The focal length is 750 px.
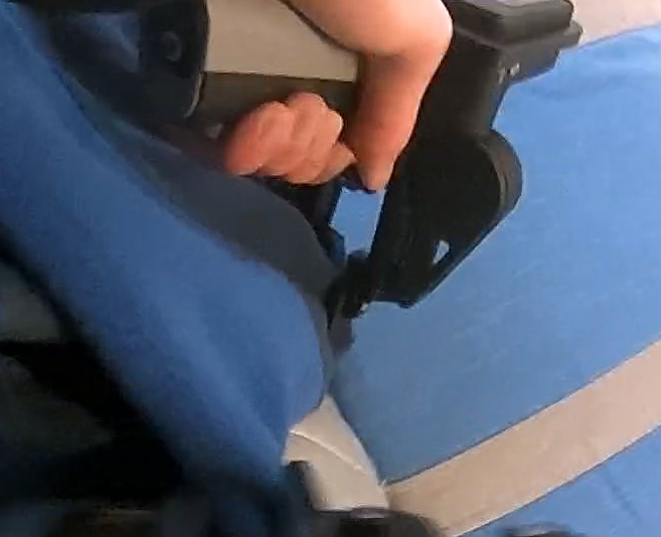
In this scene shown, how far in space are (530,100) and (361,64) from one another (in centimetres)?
22.7

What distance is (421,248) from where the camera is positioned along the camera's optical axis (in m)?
0.267

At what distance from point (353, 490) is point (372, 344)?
83 millimetres

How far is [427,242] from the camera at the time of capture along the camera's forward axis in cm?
26.5

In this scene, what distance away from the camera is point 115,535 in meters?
0.089

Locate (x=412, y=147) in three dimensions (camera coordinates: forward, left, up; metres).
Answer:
(0.257, -0.029, 0.042)

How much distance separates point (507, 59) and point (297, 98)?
0.078 meters

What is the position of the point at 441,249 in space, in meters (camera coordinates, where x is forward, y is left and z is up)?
(0.266, -0.039, 0.007)

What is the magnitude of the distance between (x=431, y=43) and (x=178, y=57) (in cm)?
7.7

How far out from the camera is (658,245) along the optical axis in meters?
0.407

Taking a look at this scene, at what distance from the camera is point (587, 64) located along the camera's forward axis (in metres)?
0.426

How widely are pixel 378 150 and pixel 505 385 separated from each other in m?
0.203

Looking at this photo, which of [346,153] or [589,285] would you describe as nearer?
[346,153]

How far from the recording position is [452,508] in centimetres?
39.1

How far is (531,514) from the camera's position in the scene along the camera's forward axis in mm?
386

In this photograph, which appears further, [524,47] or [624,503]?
[624,503]

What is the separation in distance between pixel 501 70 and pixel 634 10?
0.269 meters

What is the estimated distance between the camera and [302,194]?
25.3cm

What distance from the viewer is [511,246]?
0.402 m

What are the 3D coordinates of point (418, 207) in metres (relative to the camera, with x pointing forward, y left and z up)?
(0.262, -0.031, 0.021)
